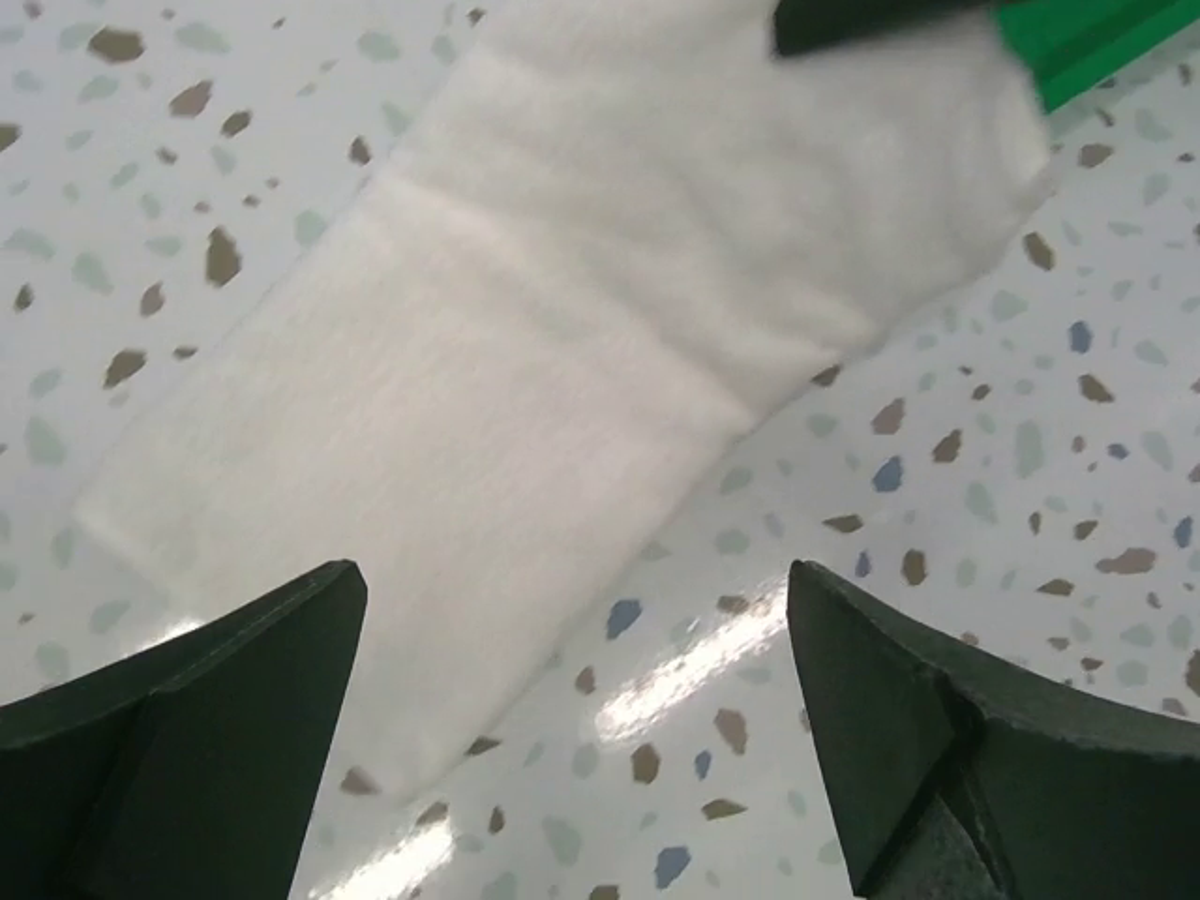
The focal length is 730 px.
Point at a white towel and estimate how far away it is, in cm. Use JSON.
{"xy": [443, 449], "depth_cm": 28.9}
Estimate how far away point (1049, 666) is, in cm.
32.7
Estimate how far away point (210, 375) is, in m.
0.29
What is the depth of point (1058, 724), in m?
0.07
